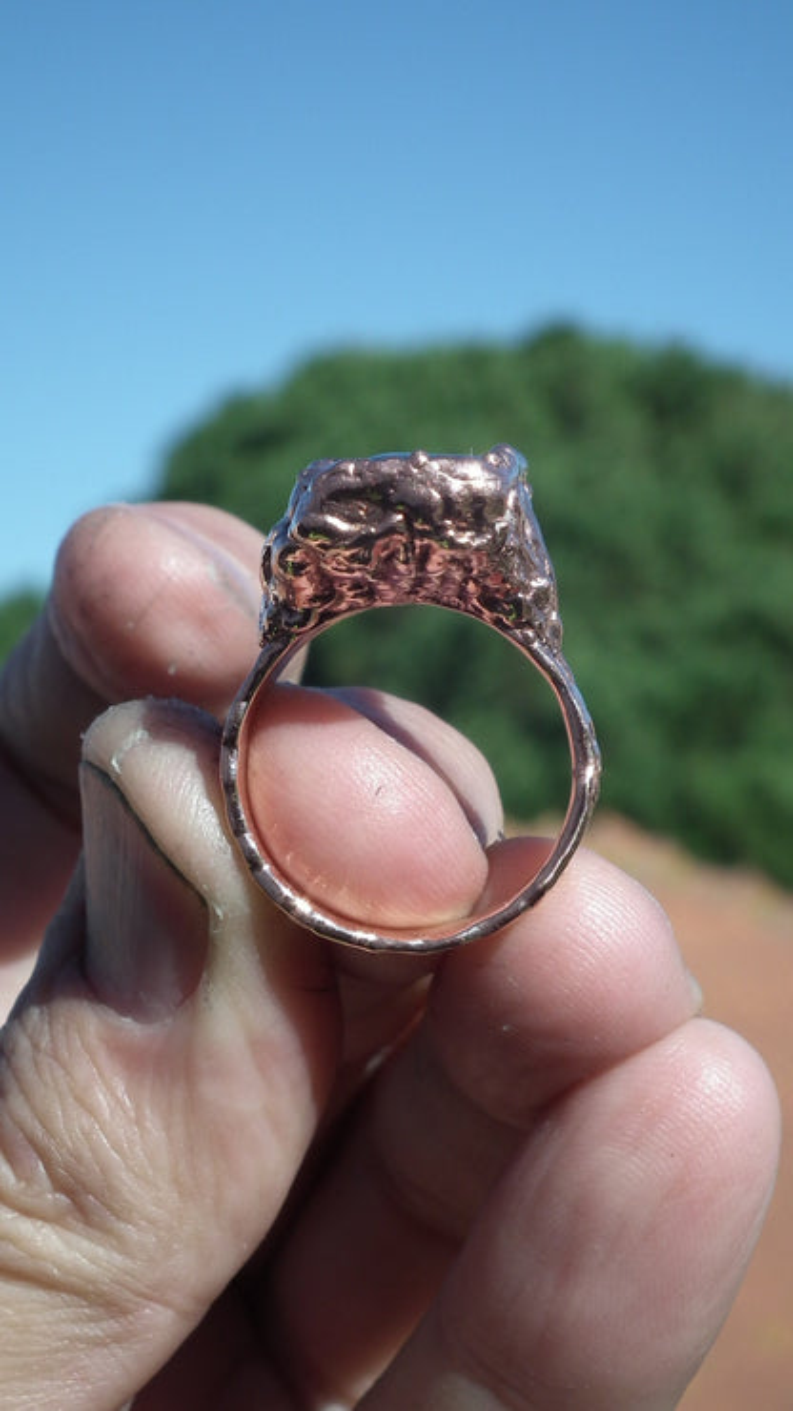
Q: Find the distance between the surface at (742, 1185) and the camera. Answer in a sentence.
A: The depth is 12 cm.
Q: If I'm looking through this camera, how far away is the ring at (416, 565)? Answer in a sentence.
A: It's about 12 cm away.
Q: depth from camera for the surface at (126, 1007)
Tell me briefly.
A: 12 cm or so.
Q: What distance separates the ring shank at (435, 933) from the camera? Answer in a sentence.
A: I'd say 12 cm.
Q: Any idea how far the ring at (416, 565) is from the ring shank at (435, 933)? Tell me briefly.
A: Roughly 2 cm in a straight line.
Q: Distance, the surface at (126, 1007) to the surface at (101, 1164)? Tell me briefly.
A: Just about 1 cm.
